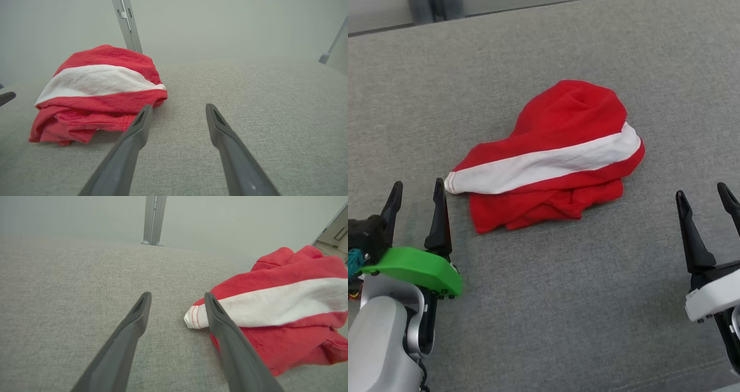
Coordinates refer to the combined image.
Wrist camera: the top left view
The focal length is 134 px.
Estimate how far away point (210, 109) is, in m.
0.097
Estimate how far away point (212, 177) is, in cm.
14.4
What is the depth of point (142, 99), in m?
0.169
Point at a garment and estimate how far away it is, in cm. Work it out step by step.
Location: (97, 92)
Endpoints: (39, 111), (158, 73)
Apparent size = sqrt((158 - 39)^2 + (111 - 73)^2) = 125 px
True size: about 16.6 cm
Distance from the camera = focal length * true size / apparent size = 134 * 16.6 / 125 = 17.8 cm
